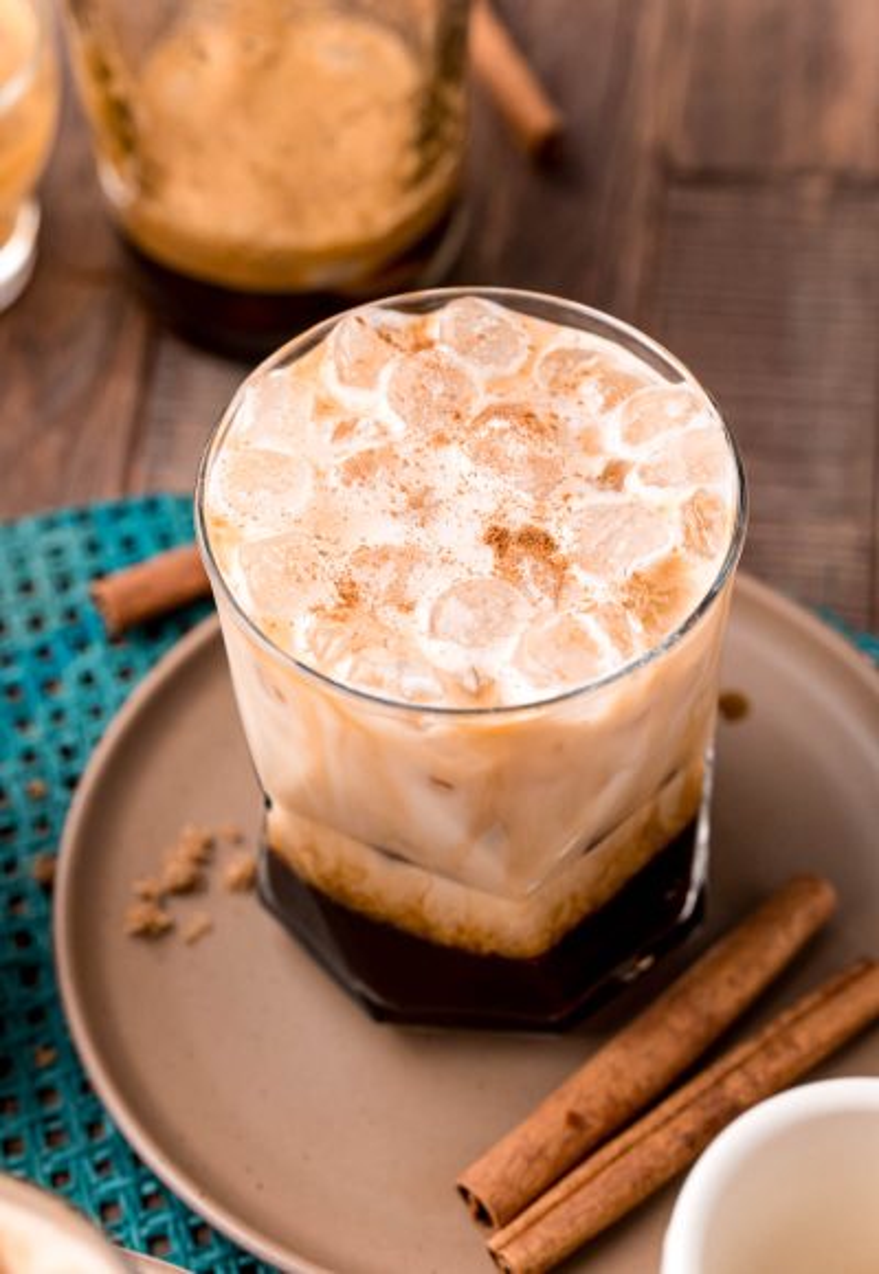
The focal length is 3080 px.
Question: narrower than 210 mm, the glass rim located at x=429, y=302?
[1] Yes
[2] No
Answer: 1

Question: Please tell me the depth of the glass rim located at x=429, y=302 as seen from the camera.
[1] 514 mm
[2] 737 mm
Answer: 1

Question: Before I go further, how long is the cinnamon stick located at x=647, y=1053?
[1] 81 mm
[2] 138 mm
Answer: 1

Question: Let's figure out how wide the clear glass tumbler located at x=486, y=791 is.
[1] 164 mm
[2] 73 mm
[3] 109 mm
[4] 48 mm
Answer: 2

